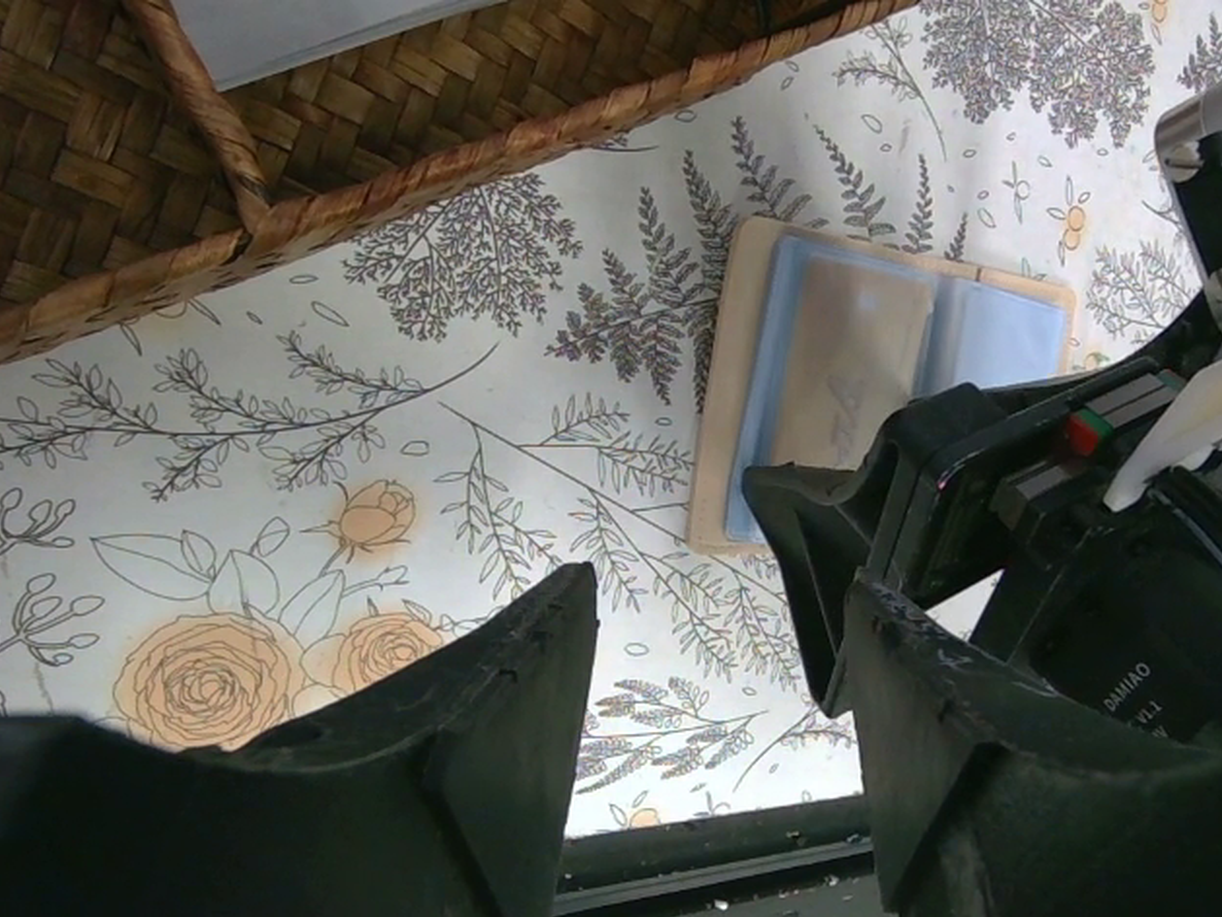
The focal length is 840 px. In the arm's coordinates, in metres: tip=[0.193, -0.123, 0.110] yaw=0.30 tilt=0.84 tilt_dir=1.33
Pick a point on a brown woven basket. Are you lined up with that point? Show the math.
Brown woven basket: pixel (109, 189)
Going straight down, the gripper lands at: (540, 485)
Gap right in the image: about -0.091 m
Gap up in the image: about 0.073 m
Image right, in the arm's axes = (cos(yaw), sin(yaw)) = (cos(0.30), sin(0.30)) = (0.955, 0.296)
Image up, in the arm's axes = (-sin(yaw), cos(yaw)) = (-0.296, 0.955)
Move = gap right * image right + gap up * image up = -0.091 * (0.955, 0.296) + 0.073 * (-0.296, 0.955) = (-0.109, 0.043) m
New position = tip + move = (0.193, -0.123) + (-0.109, 0.043) = (0.084, -0.080) m
Distance to move = sqrt((-0.109)^2 + 0.043^2) = 0.117 m
Lined up (within 0.02 m)? 0.117 >= 0.02, so no
